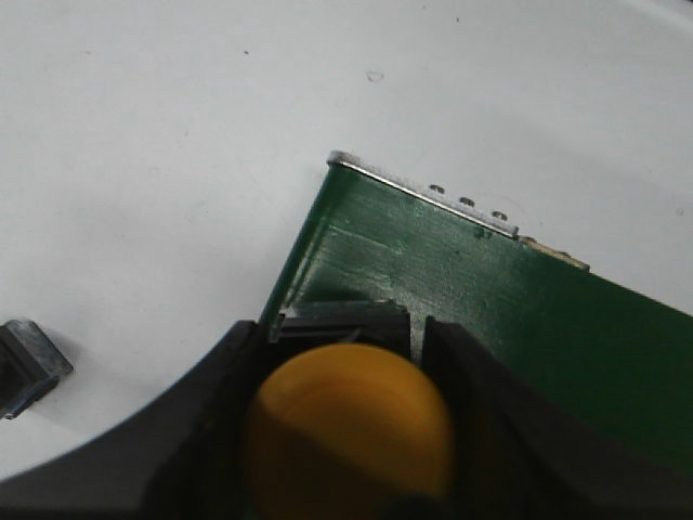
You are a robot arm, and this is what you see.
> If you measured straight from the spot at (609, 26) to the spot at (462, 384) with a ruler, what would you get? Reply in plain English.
The spot at (462, 384) lies at a distance from the spot at (609, 26) of about 273 mm.
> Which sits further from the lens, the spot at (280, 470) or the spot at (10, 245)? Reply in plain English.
Between the spot at (10, 245) and the spot at (280, 470), the object deeper in the scene is the spot at (10, 245).
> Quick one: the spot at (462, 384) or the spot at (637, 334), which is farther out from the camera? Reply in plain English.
Comparing how far the spot at (637, 334) and the spot at (462, 384) are from the camera, the farther is the spot at (637, 334).
